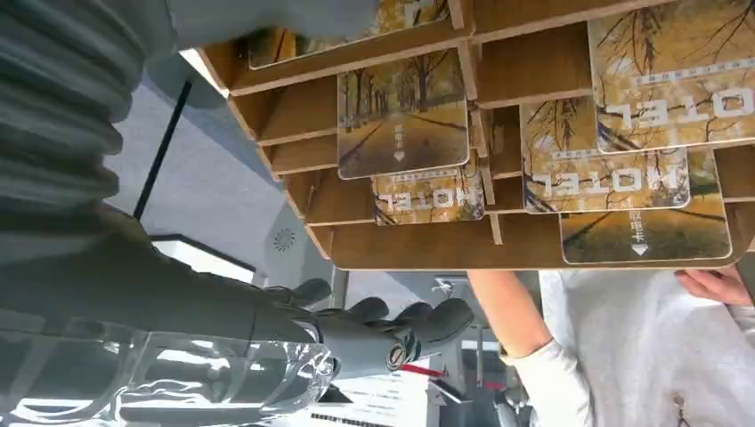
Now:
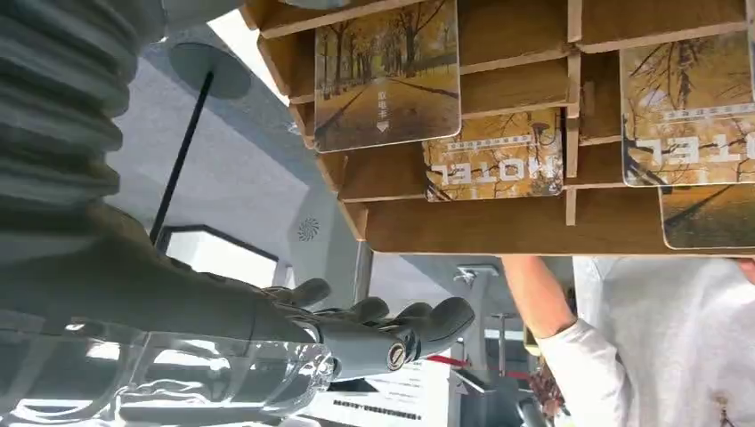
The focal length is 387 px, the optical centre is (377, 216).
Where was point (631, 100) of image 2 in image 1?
[528, 142]
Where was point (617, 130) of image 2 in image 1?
[519, 166]
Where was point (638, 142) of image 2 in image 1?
[534, 177]
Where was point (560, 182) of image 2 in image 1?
[482, 209]
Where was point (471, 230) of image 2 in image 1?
[414, 247]
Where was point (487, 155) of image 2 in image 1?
[423, 186]
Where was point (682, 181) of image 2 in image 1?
[567, 208]
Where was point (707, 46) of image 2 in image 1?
[581, 101]
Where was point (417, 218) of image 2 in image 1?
[368, 235]
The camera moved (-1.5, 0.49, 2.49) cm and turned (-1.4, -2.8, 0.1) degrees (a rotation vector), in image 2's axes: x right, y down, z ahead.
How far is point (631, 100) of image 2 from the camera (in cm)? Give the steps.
In image 1: (528, 142)
Lens distortion: small
Corrected for the turn = (528, 142) rotated by (1.4, 2.8, -0.1) degrees = (551, 130)
Shift in x = 551 − 631 = -80 px
Pixels from centre = 551 − 377 = 174 px
Depth = (focal length × move right − pixels from centre × move ahead) ÷ shift = (387 × (-1.5) − 174 × 2.49) ÷ (-80) = (-580.5 − 433.26) ÷ (-80) = -1013.76 ÷ (-80) = 12.7 cm
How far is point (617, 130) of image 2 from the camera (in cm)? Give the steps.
In image 1: (519, 166)
Lens distortion: small
Corrected for the turn = (519, 166) rotated by (1.4, 2.8, -0.1) degrees = (541, 155)
Shift in x = 541 − 617 = -76 px
Pixels from centre = 541 − 377 = 164 px
Depth = (focal length × move right − pixels from centre × move ahead) ÷ shift = (387 × (-1.5) − 164 × 2.49) ÷ (-76) = (-580.5 − 408.36) ÷ (-76) = -988.86 ÷ (-76) = 13.0 cm
